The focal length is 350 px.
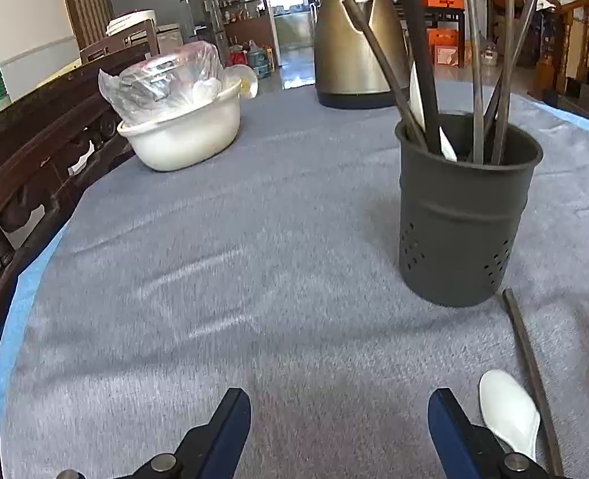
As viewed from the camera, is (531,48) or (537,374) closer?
(537,374)

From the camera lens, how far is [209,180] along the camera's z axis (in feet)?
1.293

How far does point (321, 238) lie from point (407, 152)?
123 millimetres

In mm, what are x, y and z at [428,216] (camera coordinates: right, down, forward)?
(68, -14, 169)

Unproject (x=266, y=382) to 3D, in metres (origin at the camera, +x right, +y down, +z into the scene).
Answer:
(-0.017, 0.080, 0.183)

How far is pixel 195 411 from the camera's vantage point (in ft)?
0.579

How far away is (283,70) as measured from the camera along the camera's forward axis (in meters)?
3.722

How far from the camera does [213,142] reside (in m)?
0.435

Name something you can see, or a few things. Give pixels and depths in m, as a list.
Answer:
- white spoon (512,418): 0.132 m
- dark chopstick (534,370): 0.149 m
- holder (467,213): 0.155 m

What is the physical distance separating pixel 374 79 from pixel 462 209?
39.6 centimetres

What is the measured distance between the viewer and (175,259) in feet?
0.949

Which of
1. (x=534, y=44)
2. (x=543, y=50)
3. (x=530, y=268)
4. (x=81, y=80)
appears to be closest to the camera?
(x=530, y=268)

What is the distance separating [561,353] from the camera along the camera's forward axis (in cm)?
15.3

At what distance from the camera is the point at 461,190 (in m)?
0.150

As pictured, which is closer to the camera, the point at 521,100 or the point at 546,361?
the point at 546,361

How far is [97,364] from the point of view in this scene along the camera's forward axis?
21.6cm

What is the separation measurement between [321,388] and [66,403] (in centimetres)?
19.1

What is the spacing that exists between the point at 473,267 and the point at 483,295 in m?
0.031
